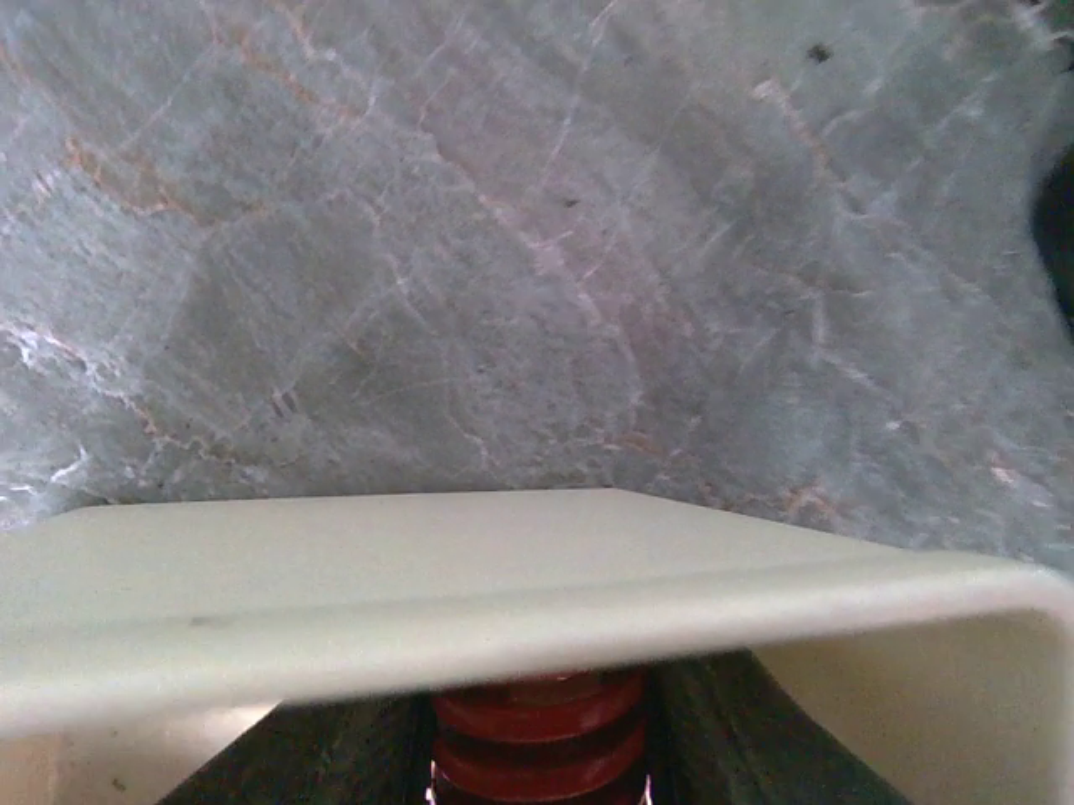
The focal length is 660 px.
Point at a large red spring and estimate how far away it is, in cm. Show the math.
Pixel: (549, 738)
Edge pixels: (437, 737), (643, 737)
Size in the image = 643 - 437 = 206 px
True size ≈ 2.5 cm
Distance from the camera = focal length * true size / size in the image = 660 * 2.5 / 206 = 8.0 cm
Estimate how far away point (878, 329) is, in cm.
13.7
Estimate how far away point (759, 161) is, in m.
0.126
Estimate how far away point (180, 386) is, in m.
0.098
